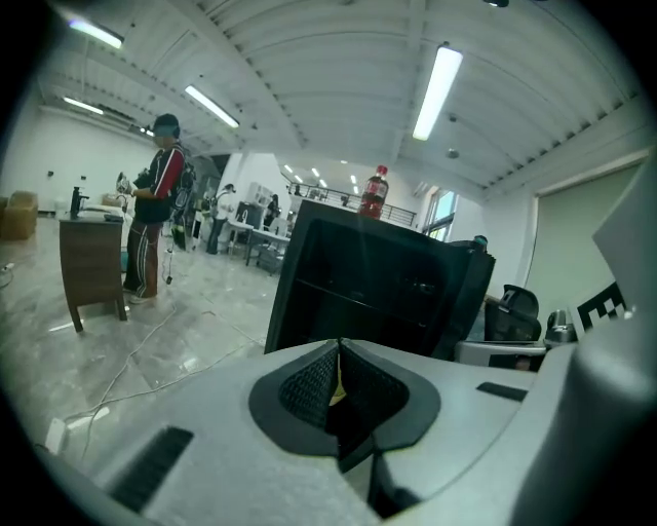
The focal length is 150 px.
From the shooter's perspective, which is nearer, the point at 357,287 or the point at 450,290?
the point at 450,290

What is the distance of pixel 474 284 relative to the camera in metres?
0.23

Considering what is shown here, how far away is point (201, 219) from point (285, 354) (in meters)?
4.29

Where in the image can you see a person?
(154, 205)

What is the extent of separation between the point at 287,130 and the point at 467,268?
3391 mm

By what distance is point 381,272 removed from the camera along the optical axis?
366 millimetres

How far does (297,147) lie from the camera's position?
285.4cm

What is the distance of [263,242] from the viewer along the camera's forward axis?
3244mm

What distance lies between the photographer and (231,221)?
3111 mm

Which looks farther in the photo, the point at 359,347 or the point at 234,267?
the point at 234,267

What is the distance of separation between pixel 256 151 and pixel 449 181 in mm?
4310

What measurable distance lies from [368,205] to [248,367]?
14.67 inches

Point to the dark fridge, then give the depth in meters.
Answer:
[380,284], 0.369 meters

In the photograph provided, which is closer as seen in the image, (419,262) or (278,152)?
(419,262)

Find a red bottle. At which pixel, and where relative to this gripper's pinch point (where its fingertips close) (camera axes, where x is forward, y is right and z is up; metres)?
[376,193], offset (0.239, 0.097, 0.219)

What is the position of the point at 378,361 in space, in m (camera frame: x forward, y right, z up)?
(0.075, 0.025, -0.054)

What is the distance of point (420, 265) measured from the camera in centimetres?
33.1

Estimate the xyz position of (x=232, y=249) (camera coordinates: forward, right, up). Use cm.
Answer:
(323.0, -231.6, 30.6)

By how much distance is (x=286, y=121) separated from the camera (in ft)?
6.92

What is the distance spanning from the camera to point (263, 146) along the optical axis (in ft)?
9.93
